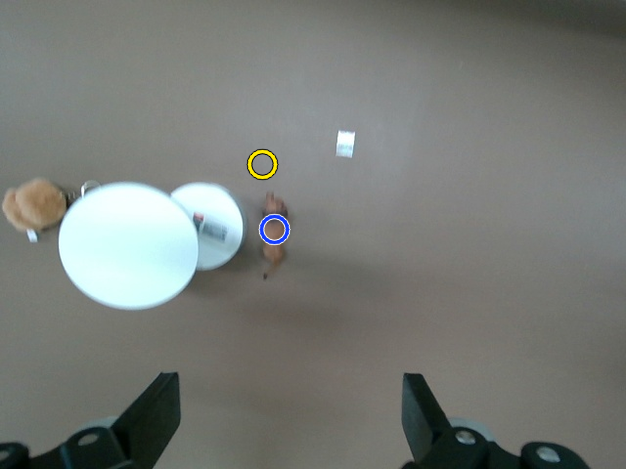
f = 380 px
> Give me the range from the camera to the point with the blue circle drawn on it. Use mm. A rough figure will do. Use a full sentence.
The point with the blue circle drawn on it is at a depth of 506 millimetres.
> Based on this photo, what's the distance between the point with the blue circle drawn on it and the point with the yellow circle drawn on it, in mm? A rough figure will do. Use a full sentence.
The direct distance between the point with the blue circle drawn on it and the point with the yellow circle drawn on it works out to 103 millimetres.
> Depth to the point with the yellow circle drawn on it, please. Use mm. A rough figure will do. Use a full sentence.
Looking through the camera, the point with the yellow circle drawn on it is about 545 millimetres away.
